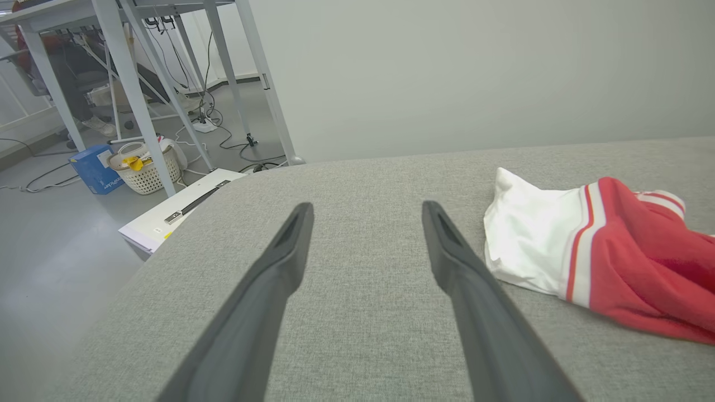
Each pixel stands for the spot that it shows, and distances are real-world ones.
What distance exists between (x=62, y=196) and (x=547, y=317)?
1813 millimetres

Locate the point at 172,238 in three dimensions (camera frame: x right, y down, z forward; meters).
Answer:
(-0.221, 0.056, 0.321)

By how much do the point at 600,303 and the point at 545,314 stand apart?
3.4 cm

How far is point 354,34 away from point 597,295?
1.639ft

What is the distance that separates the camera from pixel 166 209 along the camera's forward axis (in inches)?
26.62

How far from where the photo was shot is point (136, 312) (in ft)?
0.750

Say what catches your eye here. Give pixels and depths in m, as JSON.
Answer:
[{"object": "basket", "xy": [144, 180], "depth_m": 1.039}]

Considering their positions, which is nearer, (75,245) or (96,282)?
(96,282)

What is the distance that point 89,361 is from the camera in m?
0.198

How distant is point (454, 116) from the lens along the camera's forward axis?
21.30 inches

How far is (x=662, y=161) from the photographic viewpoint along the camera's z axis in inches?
11.11

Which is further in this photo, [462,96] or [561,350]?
[462,96]

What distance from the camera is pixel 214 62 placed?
2.403 meters

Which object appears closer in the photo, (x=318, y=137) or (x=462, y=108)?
(x=462, y=108)

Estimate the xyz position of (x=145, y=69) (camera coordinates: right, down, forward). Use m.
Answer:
(-1.451, -0.838, 1.815)

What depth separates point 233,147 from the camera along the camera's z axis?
1369 millimetres

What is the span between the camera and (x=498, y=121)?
1.742 ft

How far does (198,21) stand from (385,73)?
242.7 centimetres
